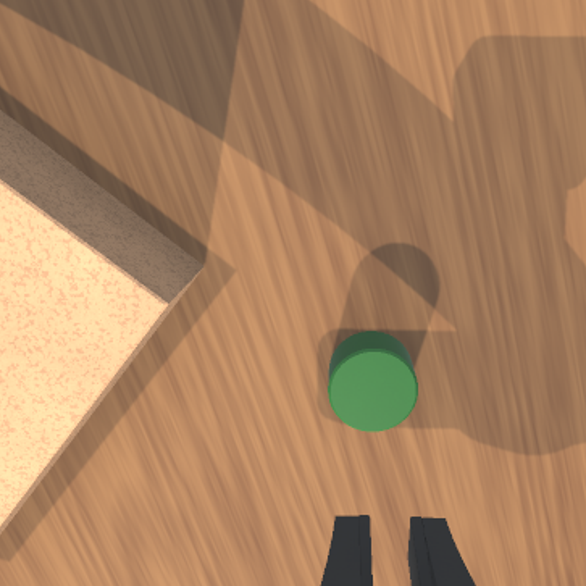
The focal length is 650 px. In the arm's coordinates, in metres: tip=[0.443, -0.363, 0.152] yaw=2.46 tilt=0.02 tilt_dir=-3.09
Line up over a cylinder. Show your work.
Cylinder: at (372, 381)
Where the gripper would land: (370, 375)
Gap right in the picture ≈ 0.000 m
Gap up in the picture ≈ -0.002 m
Picture right, in the arm's axes = (cos(yaw), sin(yaw)) = (cos(2.46), sin(2.46)) = (-0.777, 0.630)
Picture up, in the arm's axes = (-sin(yaw), cos(yaw)) = (-0.630, -0.777)
Move = gap right * picture right + gap up * picture up = 0.000 * (-0.777, 0.630) + (-0.002) * (-0.630, -0.777) = (0.001, 0.002) m
New position = tip + move = (0.443, -0.363) + (0.001, 0.002) = (0.444, -0.361) m
Length of the move = sqrt(0.001^2 + 0.002^2) = 0.002 m
Lined up before moving (within 0.02 m)? 0.002 < 0.02, so yes
